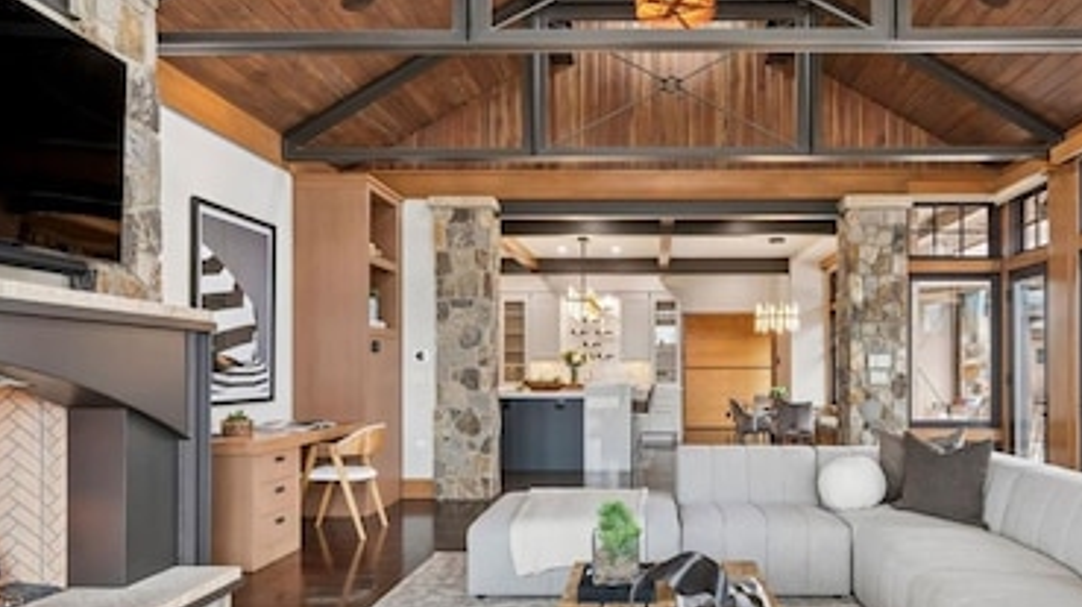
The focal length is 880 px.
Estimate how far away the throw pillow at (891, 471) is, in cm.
468.4
